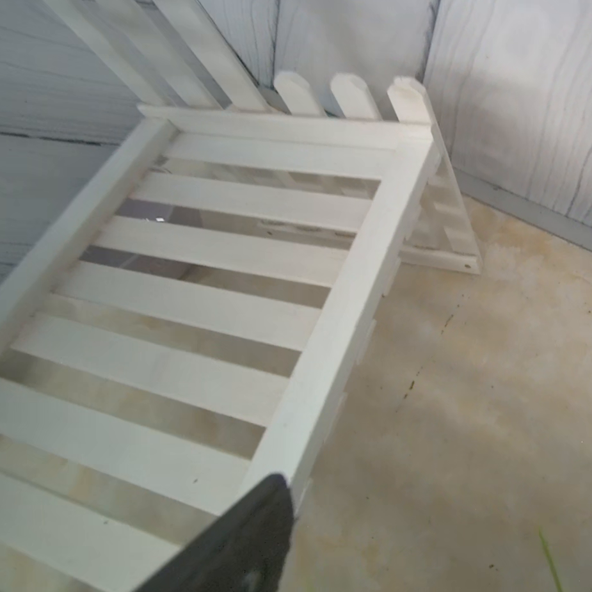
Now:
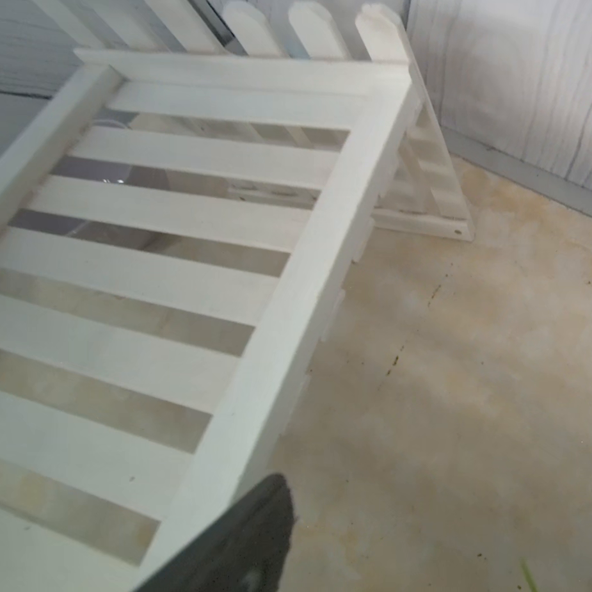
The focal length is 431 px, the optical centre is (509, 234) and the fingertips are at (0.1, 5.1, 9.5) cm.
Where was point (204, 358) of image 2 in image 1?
[257, 378]
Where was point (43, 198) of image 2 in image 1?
[108, 235]
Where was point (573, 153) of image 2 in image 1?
[573, 194]
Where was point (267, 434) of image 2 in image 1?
[313, 444]
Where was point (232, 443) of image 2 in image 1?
[284, 452]
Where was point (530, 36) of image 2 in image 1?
[533, 94]
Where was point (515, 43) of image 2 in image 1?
[520, 100]
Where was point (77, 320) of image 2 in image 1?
[143, 344]
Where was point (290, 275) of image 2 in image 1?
[331, 307]
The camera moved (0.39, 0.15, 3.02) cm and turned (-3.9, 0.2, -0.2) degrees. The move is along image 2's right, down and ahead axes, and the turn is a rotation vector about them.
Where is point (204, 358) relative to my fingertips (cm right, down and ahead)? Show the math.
Same point in image 1: (257, 378)
Lens distortion: small
With the camera's turn undone = (257, 378) rotated by (3.9, -0.2, 0.2) degrees = (260, 345)
Parallax in x = 260 − 204 = 56 px
Pixels from centre = 260 − 509 = -249 px
Depth = (focal length × move right − pixels from centre × move ahead) ÷ parallax = (431 × 0.39 − (-249) × 3.02) ÷ 56 = (168.09 − (-751.98)) ÷ 56 = 920.07 ÷ 56 = 16.4 cm
Right of the camera ≈ -11.7 cm
Down from the camera ≈ 4.4 cm
Offset = (right, down, depth) − fingertips = (-11.7, 4.4, 16.4) − (0.1, 5.1, 9.5) = (-11.8, -0.7, 6.9) cm
Between the fingers? no
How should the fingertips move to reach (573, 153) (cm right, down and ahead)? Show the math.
Same point in image 1: (573, 194)
Lens distortion: small, but non-square pixels can throw off triangulation
Depth ≈ 32.3 cm
Right of the camera ≈ 4.8 cm
Down from the camera ≈ -5.6 cm
Offset = (right, down, depth) − fingertips = (4.8, -5.6, 32.3) − (0.1, 5.1, 9.5) = (4.7, -10.7, 22.8) cm
Between the fingers? no
